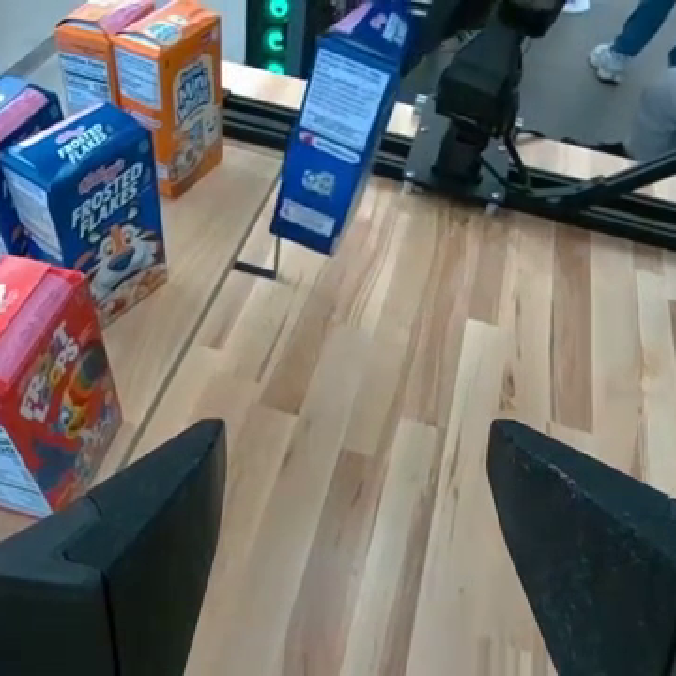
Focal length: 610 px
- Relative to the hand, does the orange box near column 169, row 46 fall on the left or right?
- Left, no doubt.
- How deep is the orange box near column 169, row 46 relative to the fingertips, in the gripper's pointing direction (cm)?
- 35.0 cm forward.
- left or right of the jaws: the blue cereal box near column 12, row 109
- Hmm, left.
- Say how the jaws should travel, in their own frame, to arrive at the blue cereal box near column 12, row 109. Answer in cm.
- It's 17.7 cm left, 6.3 cm up and 26.2 cm forward.
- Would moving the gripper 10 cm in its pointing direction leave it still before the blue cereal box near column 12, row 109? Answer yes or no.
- Yes.
